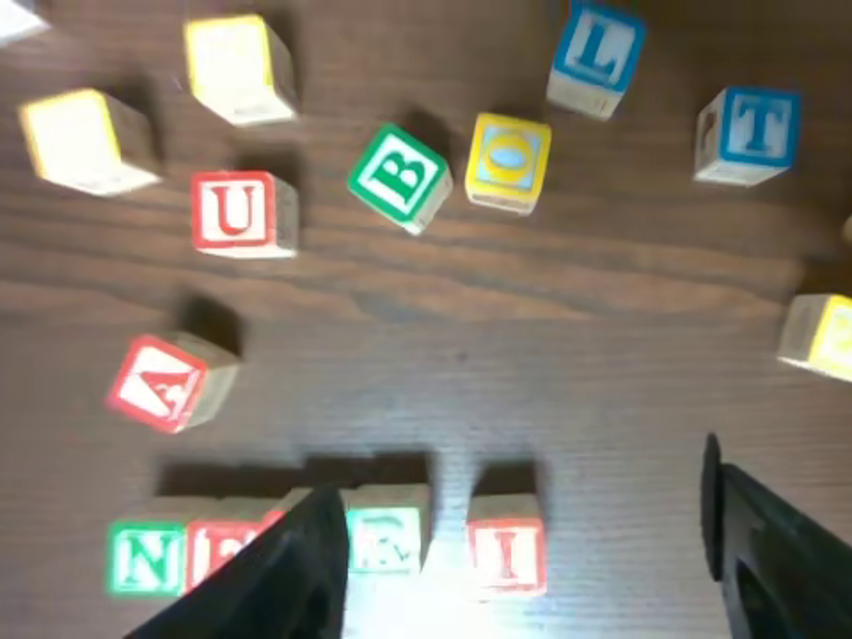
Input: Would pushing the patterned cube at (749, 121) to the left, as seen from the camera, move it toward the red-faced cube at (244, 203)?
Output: yes
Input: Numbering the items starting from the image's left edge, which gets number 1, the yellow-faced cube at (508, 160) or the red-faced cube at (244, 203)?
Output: the red-faced cube
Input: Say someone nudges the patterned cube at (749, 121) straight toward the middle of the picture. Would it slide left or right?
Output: left
